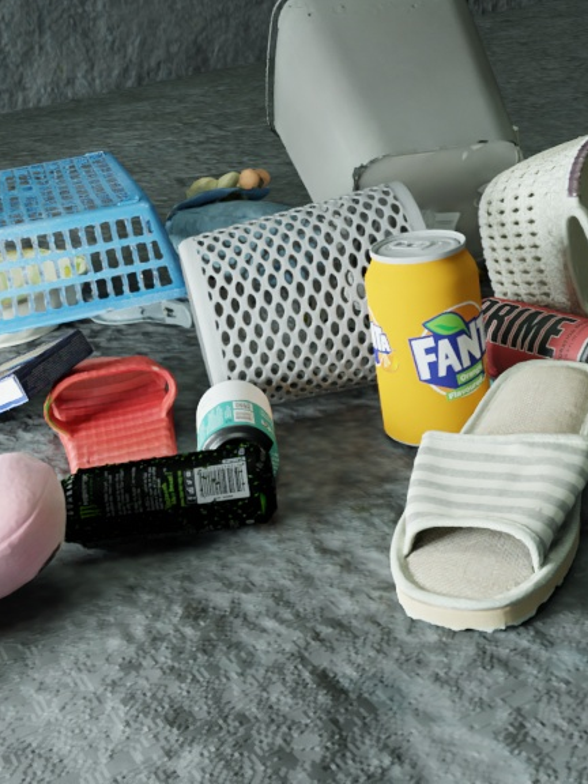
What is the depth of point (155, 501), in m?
0.779
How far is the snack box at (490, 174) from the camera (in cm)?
121.5
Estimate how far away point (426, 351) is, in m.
0.846
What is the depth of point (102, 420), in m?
0.941
